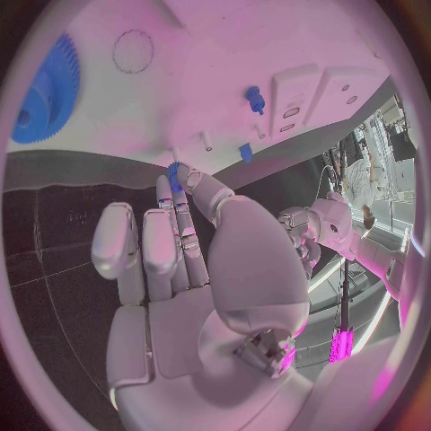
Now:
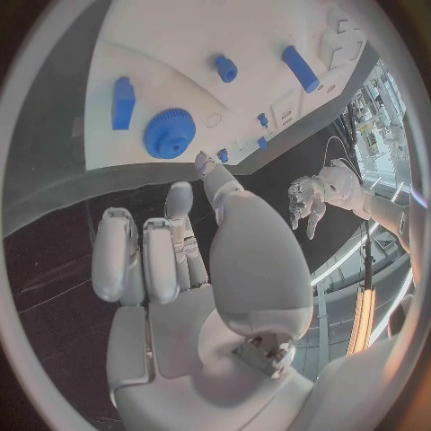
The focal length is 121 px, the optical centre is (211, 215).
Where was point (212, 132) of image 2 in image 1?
[142, 93]
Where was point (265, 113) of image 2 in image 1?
[261, 89]
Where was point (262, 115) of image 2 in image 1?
[256, 90]
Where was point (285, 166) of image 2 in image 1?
[266, 191]
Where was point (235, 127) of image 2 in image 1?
[199, 99]
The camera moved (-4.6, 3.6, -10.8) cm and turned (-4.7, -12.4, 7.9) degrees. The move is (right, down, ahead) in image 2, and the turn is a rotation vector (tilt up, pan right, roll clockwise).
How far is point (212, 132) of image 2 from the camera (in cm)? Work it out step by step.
Match in image 1: (142, 93)
Lens distortion: too large to triangulate
Depth by eye ≈ 17.3 cm
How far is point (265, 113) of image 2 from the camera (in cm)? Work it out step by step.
Match in image 1: (261, 89)
Lens distortion: too large to triangulate
Depth by eye ≈ 17.7 cm
